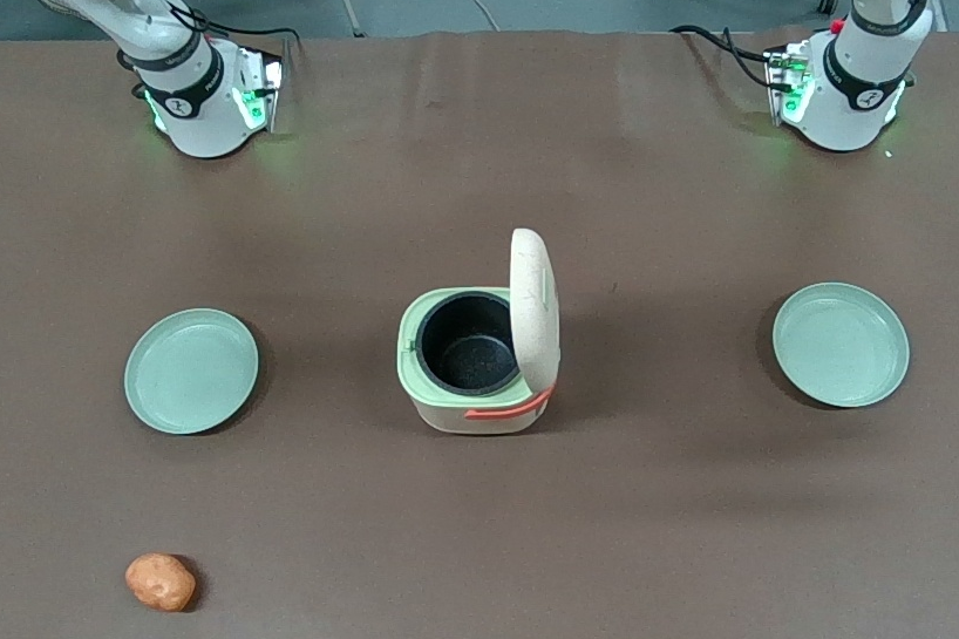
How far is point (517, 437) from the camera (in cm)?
110.9
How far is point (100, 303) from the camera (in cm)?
120.7
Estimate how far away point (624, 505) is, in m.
1.077
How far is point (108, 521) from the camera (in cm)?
108.3
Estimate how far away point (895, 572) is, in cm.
103.9
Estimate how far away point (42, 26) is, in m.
2.476
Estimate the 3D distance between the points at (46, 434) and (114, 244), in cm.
31.8
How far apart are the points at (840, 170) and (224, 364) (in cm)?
102.3
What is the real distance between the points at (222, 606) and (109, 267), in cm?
57.9
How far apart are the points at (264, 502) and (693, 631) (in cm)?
61.3
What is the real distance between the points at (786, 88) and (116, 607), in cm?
130.5
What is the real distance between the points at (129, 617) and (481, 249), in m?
0.726
